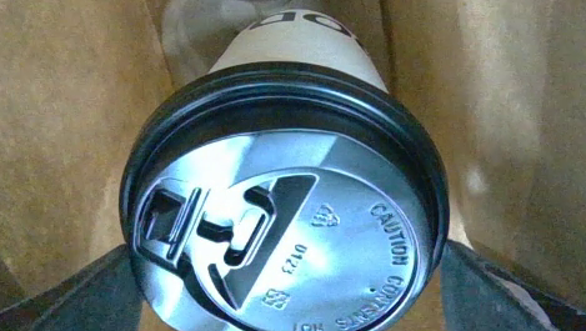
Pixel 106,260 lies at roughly 12.1 cm from the camera.
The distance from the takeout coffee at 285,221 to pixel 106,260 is 4.2 cm.
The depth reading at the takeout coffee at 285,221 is 13.1 cm.
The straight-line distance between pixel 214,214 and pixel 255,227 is 1.1 cm.
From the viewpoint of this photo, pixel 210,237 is 13.3 cm away.
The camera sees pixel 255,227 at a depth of 13.2 cm.
